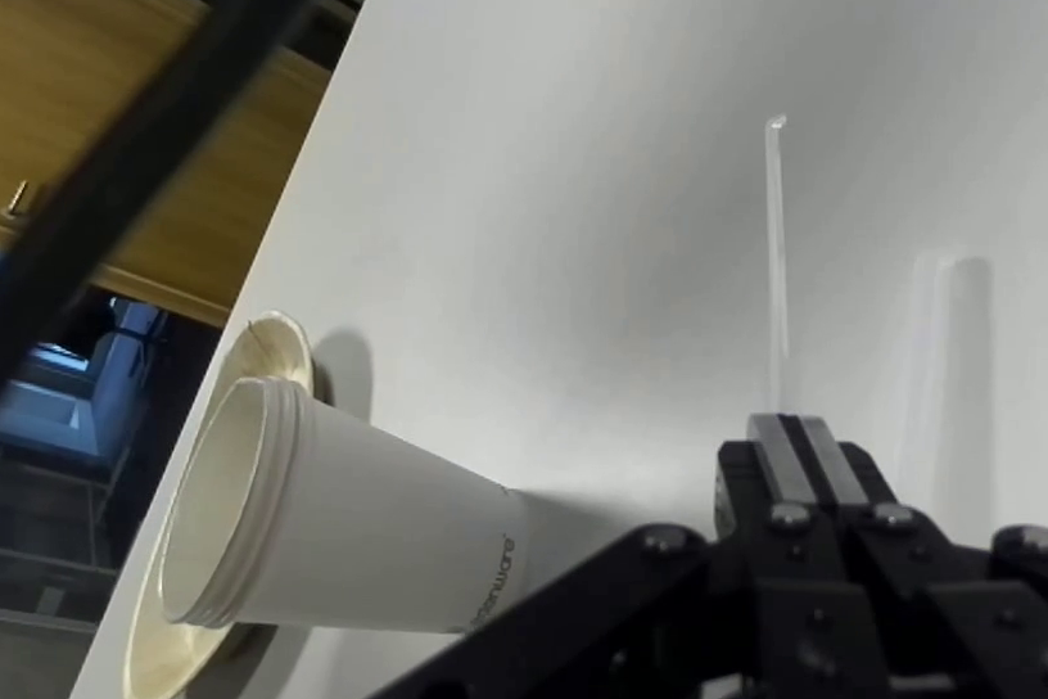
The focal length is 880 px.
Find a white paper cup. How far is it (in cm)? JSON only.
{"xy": [335, 531], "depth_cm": 25.3}
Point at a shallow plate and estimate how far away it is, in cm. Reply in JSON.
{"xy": [170, 646], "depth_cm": 55.2}
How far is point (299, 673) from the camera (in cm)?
42.0
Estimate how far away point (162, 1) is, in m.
3.010
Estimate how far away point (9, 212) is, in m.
2.896
